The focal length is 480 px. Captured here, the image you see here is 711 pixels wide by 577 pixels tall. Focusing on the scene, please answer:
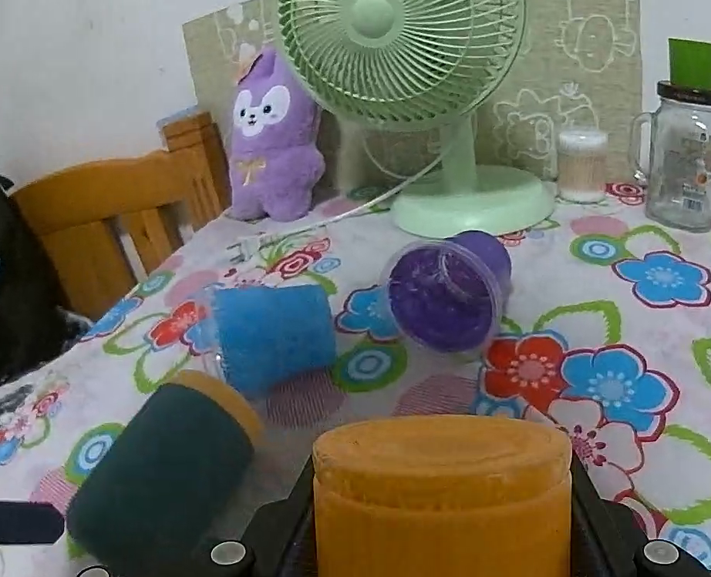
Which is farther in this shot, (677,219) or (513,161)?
(513,161)

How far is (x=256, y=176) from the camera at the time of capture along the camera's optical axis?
56.6 centimetres

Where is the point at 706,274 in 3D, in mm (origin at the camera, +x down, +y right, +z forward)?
(-19, 285, 314)

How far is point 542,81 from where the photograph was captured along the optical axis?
49.6 centimetres

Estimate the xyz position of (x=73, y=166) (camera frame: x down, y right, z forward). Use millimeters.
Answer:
(-246, -553, 783)

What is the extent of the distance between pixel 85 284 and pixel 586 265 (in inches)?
38.04

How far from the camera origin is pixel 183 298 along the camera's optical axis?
1.515ft

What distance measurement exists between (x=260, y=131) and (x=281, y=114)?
32mm

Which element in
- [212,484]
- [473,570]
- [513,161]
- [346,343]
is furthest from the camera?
[513,161]

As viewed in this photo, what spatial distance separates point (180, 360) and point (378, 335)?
16.4 cm

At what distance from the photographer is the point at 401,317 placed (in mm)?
311

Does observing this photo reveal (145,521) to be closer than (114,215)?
Yes

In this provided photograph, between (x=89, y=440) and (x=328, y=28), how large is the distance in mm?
365

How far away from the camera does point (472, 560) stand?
0.217 feet

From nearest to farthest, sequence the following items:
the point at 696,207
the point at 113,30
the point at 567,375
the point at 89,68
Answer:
the point at 567,375, the point at 696,207, the point at 113,30, the point at 89,68

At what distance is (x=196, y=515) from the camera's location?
199 millimetres

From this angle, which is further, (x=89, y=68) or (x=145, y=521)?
(x=89, y=68)

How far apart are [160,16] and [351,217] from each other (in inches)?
18.38

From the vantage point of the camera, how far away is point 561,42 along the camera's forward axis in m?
0.463

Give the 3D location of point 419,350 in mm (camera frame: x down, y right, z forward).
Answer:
(41, 42, 310)

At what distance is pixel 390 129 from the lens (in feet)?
1.362

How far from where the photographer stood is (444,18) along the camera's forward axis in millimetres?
310

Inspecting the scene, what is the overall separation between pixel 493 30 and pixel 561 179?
22.8 centimetres
